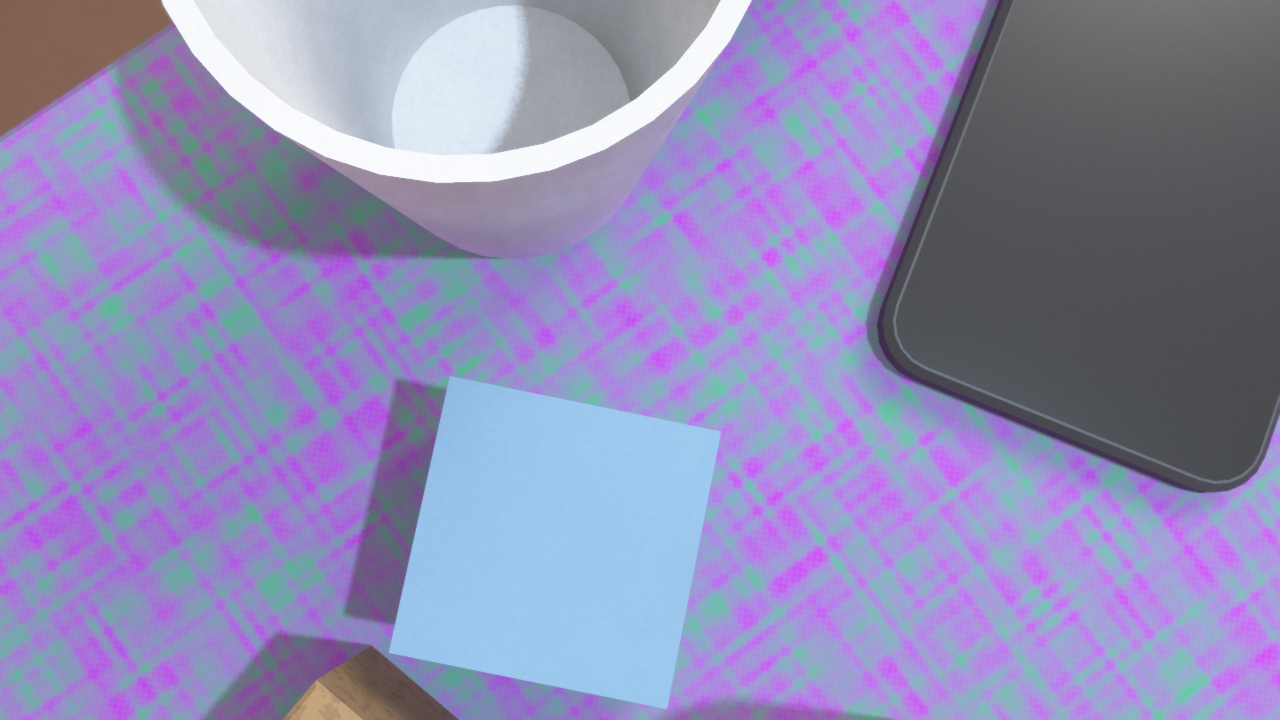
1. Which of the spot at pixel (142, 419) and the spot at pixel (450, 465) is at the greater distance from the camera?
the spot at pixel (142, 419)
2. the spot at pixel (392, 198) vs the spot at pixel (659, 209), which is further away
the spot at pixel (659, 209)
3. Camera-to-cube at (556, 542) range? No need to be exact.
19 centimetres
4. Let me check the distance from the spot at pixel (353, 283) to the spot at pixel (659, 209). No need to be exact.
6 centimetres
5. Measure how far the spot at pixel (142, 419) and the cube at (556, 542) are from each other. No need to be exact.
9 centimetres
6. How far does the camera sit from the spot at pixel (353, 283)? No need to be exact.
24 centimetres
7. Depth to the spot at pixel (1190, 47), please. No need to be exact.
24 centimetres
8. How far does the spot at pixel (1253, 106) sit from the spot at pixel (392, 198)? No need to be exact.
16 centimetres
